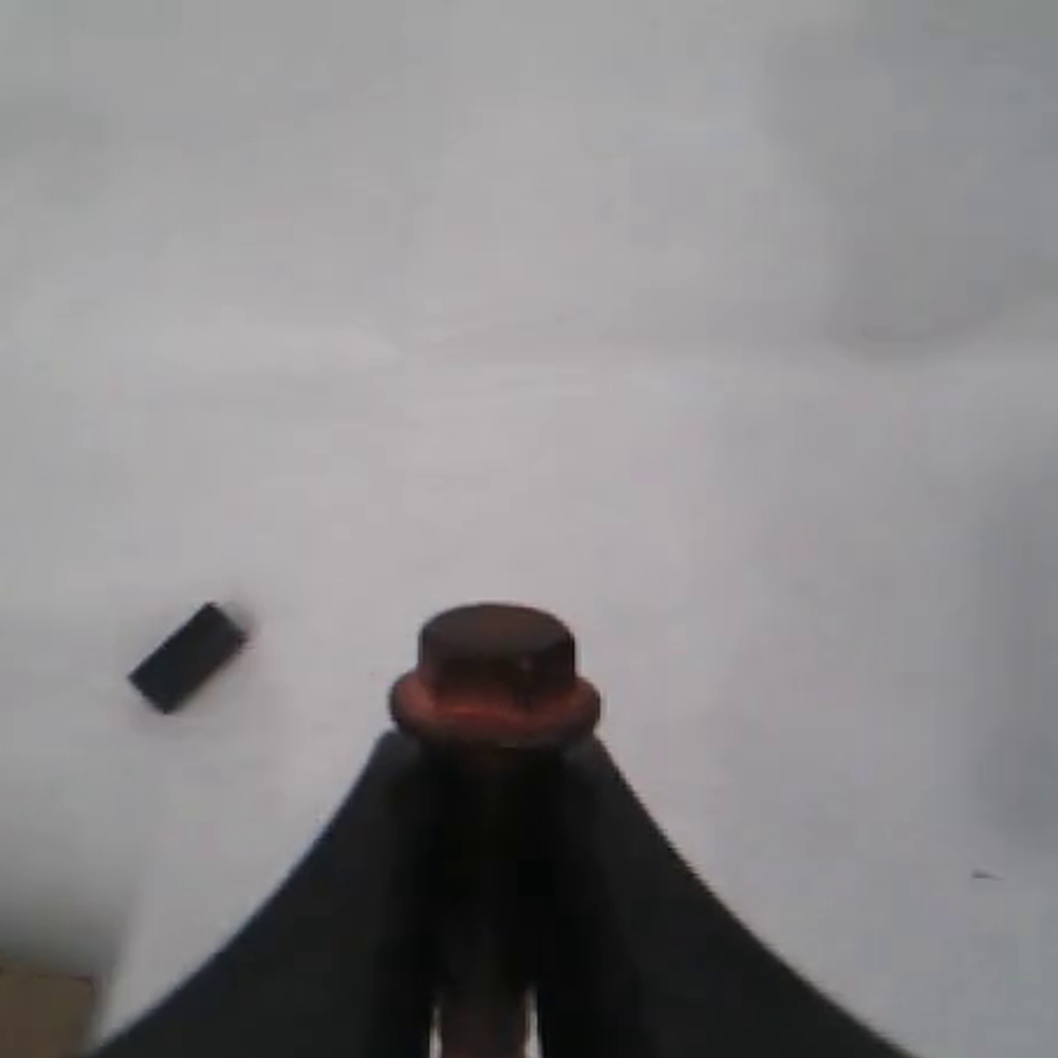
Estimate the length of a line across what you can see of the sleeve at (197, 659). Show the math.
Actual size ~ 1.7 cm
Edge pixels: (170, 632), (213, 675)
Apparent size = sqrt((213 - 170)**2 + (675 - 632)**2) = 61 px
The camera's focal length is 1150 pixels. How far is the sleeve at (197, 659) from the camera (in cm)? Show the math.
Distance from the camera = focal length * actual size / apparent size = 1150 * 1.7 / 61 = 32.0 cm
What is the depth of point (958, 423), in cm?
32.6
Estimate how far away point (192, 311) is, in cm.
37.8
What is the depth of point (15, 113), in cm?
42.1
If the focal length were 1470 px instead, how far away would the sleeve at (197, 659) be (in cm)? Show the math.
Distance from the camera = focal length * actual size / apparent size = 1470 * 1.7 / 61 = 41.0 cm
